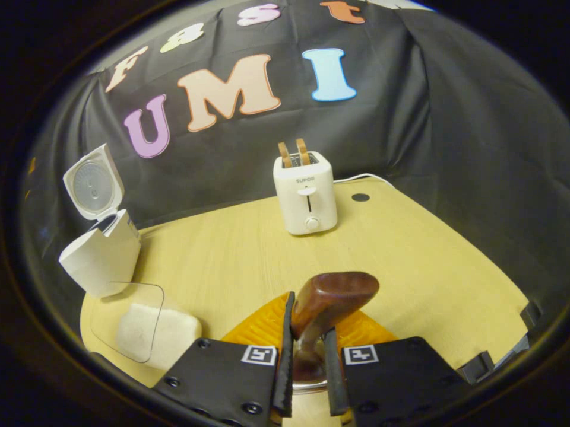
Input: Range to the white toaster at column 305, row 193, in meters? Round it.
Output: 0.36 meters
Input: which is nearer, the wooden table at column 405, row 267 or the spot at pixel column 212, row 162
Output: the wooden table at column 405, row 267
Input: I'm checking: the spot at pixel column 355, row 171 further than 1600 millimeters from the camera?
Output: no
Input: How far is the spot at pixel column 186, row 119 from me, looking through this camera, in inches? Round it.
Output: 23 inches
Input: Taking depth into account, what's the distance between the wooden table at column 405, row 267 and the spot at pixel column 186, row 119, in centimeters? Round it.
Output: 85 centimeters
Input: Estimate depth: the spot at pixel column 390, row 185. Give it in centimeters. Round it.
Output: 58 centimeters
